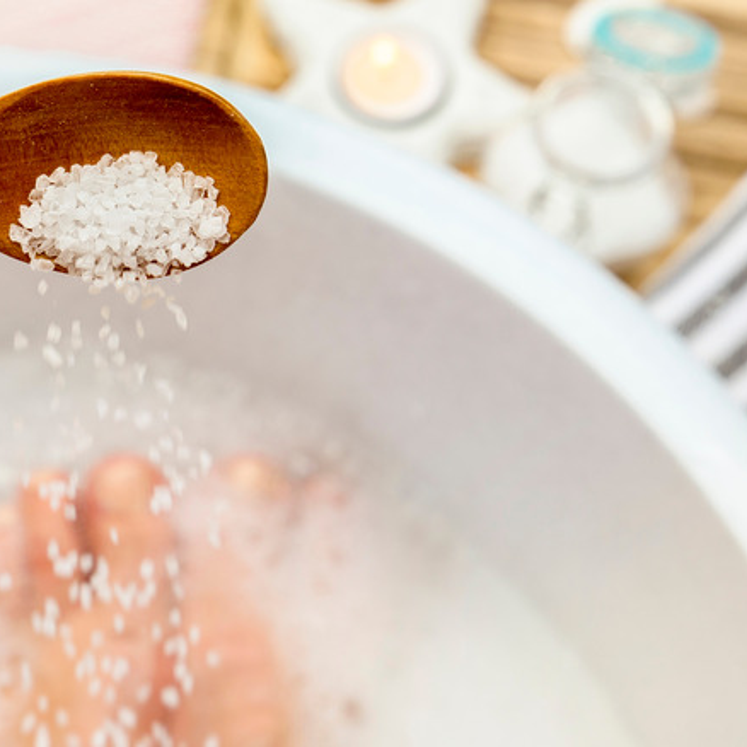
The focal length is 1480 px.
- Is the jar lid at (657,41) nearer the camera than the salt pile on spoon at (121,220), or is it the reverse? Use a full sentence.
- Between the salt pile on spoon at (121,220) and the jar lid at (657,41), the nearer to the camera turns out to be the salt pile on spoon.
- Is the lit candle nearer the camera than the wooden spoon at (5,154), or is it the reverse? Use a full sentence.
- Between the wooden spoon at (5,154) and the lit candle, the nearer to the camera turns out to be the wooden spoon.
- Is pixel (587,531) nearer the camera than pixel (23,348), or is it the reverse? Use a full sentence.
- Between pixel (23,348) and pixel (587,531), the nearer to the camera turns out to be pixel (587,531).
